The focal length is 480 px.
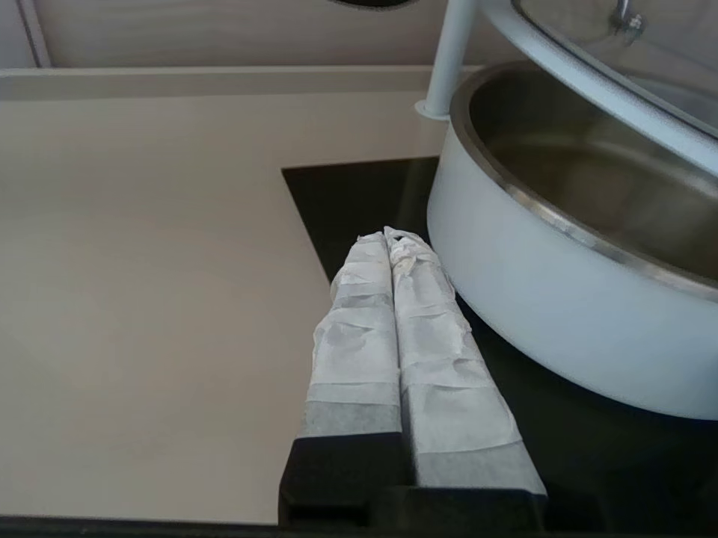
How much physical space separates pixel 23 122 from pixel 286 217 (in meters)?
0.31

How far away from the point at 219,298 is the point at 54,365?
108 millimetres

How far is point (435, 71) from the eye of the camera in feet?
1.91

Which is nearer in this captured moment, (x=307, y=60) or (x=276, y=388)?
(x=276, y=388)

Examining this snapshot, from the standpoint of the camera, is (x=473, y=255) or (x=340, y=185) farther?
(x=340, y=185)

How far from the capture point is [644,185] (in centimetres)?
47.6

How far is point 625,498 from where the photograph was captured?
27.0 centimetres

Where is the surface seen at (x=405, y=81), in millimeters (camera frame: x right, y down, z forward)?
(62, -248, 637)

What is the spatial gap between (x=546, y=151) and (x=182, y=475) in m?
0.44

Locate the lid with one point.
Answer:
[654, 128]

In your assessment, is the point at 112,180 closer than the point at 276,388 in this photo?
No

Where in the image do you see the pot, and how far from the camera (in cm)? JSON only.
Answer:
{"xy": [580, 313], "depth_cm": 27.8}

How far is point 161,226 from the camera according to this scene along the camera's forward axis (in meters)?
0.39

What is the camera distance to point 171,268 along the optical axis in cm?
35.5

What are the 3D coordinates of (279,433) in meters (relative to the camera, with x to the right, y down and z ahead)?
(-0.046, 0.094, 0.272)

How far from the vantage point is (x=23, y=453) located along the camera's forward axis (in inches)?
9.68

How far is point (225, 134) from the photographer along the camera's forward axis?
1.652 ft

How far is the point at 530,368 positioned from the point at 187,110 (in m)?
0.44

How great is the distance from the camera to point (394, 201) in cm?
45.2
